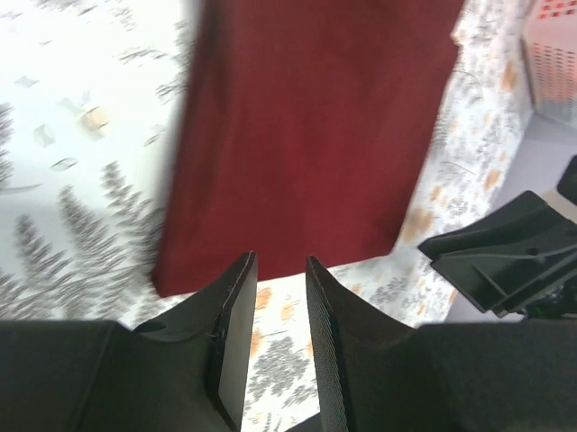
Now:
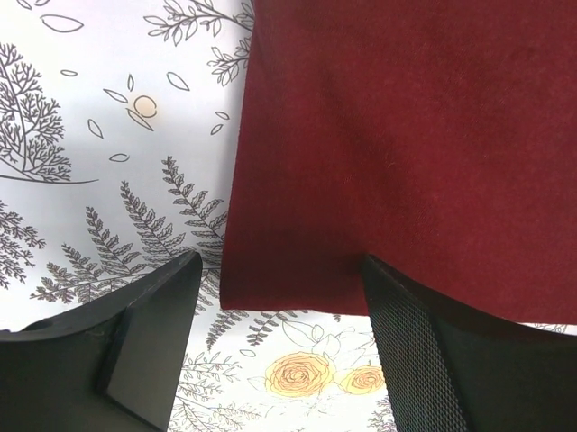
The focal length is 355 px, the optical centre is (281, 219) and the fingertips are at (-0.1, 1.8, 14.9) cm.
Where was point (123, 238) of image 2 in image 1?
[57, 246]
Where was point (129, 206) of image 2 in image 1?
[69, 210]
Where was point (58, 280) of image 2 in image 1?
out of view
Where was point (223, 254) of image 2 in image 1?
[156, 251]
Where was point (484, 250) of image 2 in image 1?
[316, 218]
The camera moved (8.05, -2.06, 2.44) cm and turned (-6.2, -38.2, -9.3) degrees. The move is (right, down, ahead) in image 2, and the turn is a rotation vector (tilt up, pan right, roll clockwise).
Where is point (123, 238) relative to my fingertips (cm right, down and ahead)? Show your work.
In image 1: (57, 246)
Lens distortion: small
Corrected for the turn = (57, 246) rotated by (6.2, 38.2, 9.3) degrees = (319, 192)
Disparity in x = 319 − 123 = 196 px
Pixels from centre = 319 − 281 = 38 px
Depth = (focal length × move right − pixels from centre × move ahead) / disparity = (355 × 8.05 − 38 × 2.44) / 196 = (2857.75 − 92.72) / 196 = 2765.03 / 196 = 14.1 cm
Right of the camera = (x − centre x) × depth / focal length = (123 − 281) × 14.1 / 355 = -6.3 cm
Down from the camera = (y − centre y) × depth / focal length = (238 − 219) × 14.1 / 355 = 0.8 cm
From the fingertips = (right, down, depth) − fingertips = (-6.3, 0.8, 14.1) − (-0.1, 1.8, 14.9) = (-6.2, -1.0, -0.8) cm
Between the fingers? no
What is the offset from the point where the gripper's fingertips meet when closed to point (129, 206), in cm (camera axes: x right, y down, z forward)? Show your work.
In image 1: (69, 210)
Lens distortion: small
Corrected for the turn = (69, 210) rotated by (6.2, 38.2, 9.3) degrees = (332, 162)
Disparity in x = 332 − 129 = 203 px
Pixels from centre = 332 − 281 = 51 px
Depth = (focal length × move right − pixels from centre × move ahead) / disparity = (355 × 8.05 − 51 × 2.44) / 203 = (2857.75 − 124.44) / 203 = 2733.31 / 203 = 13.5 cm
Right of the camera = (x − centre x) × depth / focal length = (129 − 281) × 13.5 / 355 = -5.8 cm
Down from the camera = (y − centre y) × depth / focal length = (206 − 219) × 13.5 / 355 = -0.5 cm
From the fingertips = (right, down, depth) − fingertips = (-5.8, -0.5, 13.5) − (-0.1, 1.8, 14.9) = (-5.7, -2.3, -1.4) cm
Between the fingers? no
